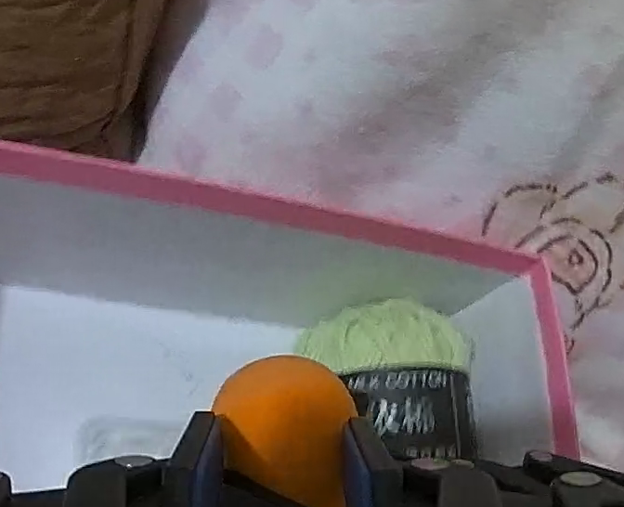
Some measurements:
the open pink box seen at (177, 187) depth (from camera) = 21.4 cm.
distance camera to point (194, 145) = 27.1 cm.
point (194, 145)–the open pink box seen at (177, 187) distance = 6.1 cm.
point (445, 144) depth = 26.6 cm.
real distance point (122, 255) to point (445, 144) = 13.1 cm.
dist point (544, 104) to point (517, 420) = 12.5 cm.
Euclidean point (198, 81)–point (431, 448) = 16.8 cm.
